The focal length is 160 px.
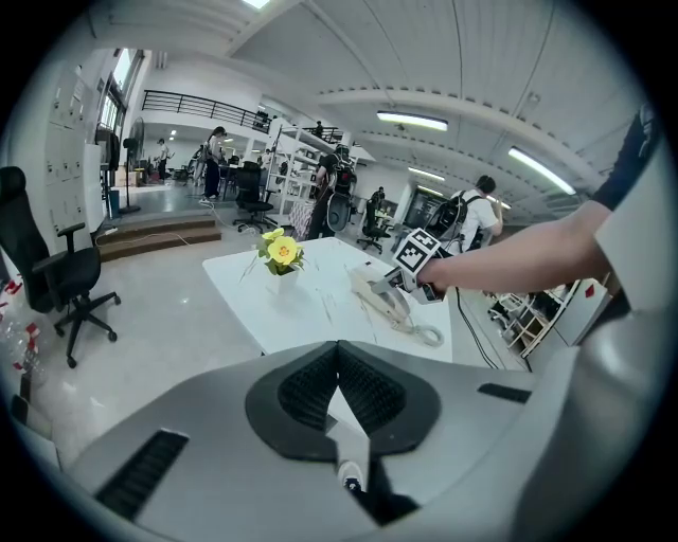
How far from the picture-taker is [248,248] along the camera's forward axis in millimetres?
2047

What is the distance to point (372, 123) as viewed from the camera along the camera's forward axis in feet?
10.142

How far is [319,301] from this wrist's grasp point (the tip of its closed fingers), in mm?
316

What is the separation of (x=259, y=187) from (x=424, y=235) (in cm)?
299.0

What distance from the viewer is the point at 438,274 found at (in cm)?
31.3

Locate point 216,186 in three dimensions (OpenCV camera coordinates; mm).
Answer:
(-2505, -1675, 2628)

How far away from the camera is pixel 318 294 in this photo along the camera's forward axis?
442 mm

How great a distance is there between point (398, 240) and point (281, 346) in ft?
7.395

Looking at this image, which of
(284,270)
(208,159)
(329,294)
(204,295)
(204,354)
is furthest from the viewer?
(208,159)

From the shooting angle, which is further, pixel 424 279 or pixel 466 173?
pixel 466 173

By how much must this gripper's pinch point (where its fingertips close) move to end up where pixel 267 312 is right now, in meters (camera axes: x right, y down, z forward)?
(-0.163, 0.047, 0.219)

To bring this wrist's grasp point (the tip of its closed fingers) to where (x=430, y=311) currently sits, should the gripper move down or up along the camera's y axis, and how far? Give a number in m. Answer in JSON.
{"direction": "down", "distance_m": 0.108}

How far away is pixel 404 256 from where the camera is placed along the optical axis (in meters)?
0.335

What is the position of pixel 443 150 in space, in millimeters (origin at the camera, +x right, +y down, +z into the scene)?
(2599, -2887, 2987)

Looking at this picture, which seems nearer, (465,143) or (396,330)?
(396,330)

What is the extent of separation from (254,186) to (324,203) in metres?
1.729

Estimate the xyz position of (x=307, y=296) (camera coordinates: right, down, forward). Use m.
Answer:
(-0.081, 0.079, 0.419)

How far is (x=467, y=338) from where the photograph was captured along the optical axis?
1.616 meters

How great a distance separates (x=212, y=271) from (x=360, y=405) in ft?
1.552

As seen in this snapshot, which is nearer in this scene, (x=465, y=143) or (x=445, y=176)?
(x=465, y=143)

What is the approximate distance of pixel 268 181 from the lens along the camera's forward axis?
2.701 m

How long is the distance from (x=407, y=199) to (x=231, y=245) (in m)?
4.591

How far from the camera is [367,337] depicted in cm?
35.2

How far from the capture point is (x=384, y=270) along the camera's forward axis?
74.1 cm

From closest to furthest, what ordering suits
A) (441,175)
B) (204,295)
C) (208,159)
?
1. (204,295)
2. (208,159)
3. (441,175)

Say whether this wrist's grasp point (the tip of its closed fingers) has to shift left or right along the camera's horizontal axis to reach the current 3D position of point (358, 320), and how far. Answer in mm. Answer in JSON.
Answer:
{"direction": "right", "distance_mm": 45}

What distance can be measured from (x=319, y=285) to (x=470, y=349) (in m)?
2.099
